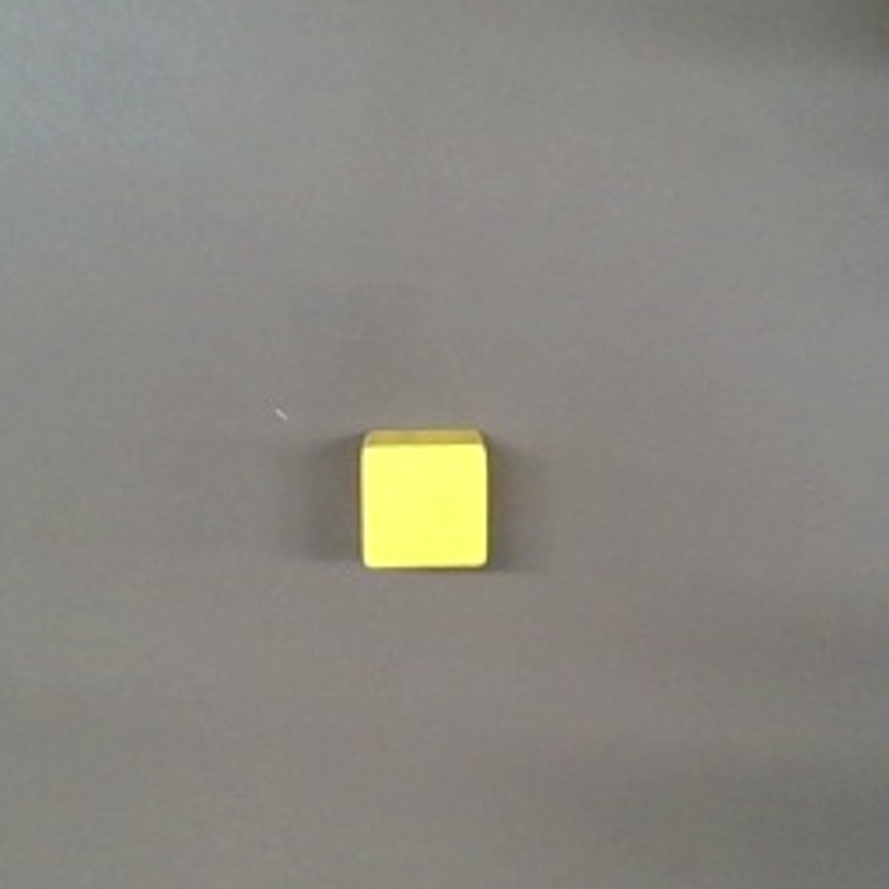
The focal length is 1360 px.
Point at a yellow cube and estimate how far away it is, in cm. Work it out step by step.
Location: (421, 481)
Edge pixels: (425, 432), (425, 568)
Span in the image = 568 - 432 = 136 px
Actual span ≈ 5.4 cm
Depth = focal length * actual span / span in the image = 1360 * 5.4 / 136 = 54.0 cm
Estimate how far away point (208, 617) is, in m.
0.596
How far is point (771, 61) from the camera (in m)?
0.558
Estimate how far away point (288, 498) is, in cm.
58.8
